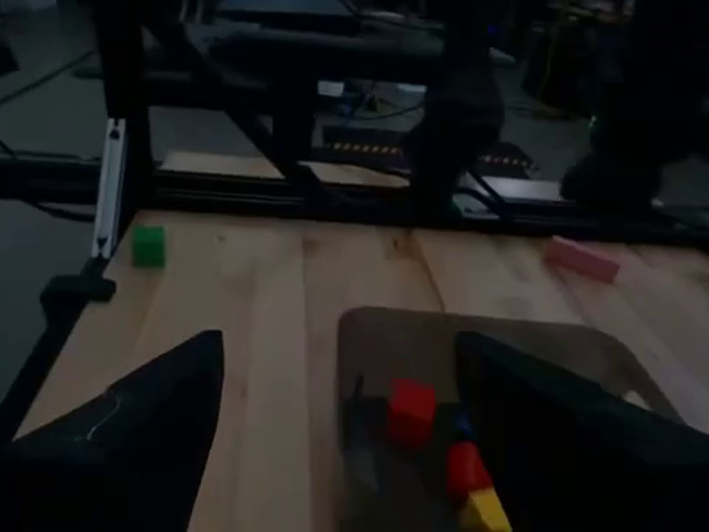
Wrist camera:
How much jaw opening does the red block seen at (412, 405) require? about 1.1 in
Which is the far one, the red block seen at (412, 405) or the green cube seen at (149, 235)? the green cube
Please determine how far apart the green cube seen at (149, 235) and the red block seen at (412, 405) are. about 11.8 in
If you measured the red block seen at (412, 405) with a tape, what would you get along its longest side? about 1.7 in
